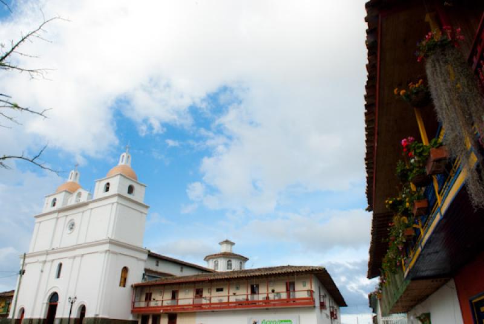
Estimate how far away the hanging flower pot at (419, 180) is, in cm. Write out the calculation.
Edge pixels: (410, 180), (429, 180)
Real size ≈ 27.3 cm
Size in the image = 429 - 410 = 19 px
Focal length ≈ 350 px
Depth = focal length × real size / size in the image = 350 × 27.3 / 19 = 502.9 cm
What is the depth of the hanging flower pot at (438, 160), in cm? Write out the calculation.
Edge pixels: (441, 146), (433, 175)
Real size ≈ 36.6 cm
Size in the image = √((441 - 433)² + (175 - 146)²) = 30 px
Depth = focal length × real size / size in the image = 350 × 36.6 / 30 = 427.0 cm
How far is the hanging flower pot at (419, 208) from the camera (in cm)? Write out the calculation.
Edge pixels: (420, 199), (420, 215)
Real size ≈ 26.0 cm
Size in the image = 215 - 199 = 16 px
Depth = focal length × real size / size in the image = 350 × 26.0 / 16 = 568.8 cm
